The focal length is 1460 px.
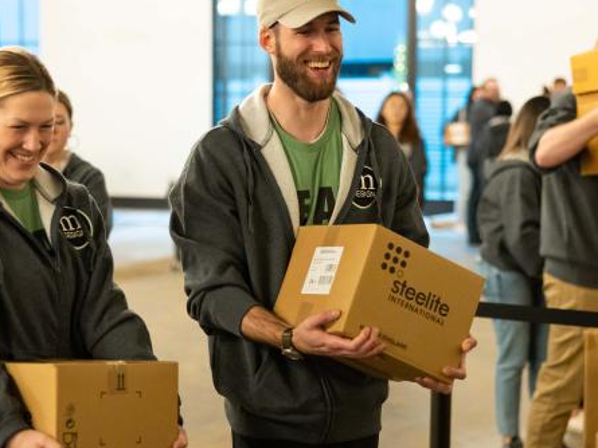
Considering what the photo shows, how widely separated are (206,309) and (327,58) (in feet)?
1.61

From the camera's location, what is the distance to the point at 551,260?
4509 mm

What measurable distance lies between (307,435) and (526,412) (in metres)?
4.09

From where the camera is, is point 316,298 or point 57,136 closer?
point 316,298

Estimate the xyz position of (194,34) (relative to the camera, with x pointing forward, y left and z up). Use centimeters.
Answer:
(1717, 123, 223)

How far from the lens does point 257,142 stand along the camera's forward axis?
8.54 ft

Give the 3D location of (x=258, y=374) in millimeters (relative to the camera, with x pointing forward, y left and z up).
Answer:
(2560, 71, -267)

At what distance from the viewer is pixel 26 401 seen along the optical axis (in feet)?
7.10

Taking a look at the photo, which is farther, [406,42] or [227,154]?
[406,42]

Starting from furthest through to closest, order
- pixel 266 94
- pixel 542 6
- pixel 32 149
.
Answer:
pixel 542 6, pixel 266 94, pixel 32 149

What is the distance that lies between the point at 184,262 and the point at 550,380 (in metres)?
2.23

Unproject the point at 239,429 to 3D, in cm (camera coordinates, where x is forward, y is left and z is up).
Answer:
(262, 11, -37)

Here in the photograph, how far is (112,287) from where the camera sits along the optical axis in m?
2.44

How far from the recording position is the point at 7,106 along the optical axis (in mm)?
2248

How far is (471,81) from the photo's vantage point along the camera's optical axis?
16358 mm

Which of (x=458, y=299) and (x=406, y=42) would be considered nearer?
(x=458, y=299)

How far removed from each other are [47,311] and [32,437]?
0.89 ft

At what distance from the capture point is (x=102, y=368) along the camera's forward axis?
2.18 m

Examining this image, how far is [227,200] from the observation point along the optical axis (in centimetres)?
259

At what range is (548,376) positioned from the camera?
457 cm

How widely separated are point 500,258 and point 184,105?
1238 centimetres

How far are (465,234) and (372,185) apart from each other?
1177 centimetres

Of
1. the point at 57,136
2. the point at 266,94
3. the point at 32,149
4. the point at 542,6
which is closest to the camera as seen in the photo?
the point at 32,149
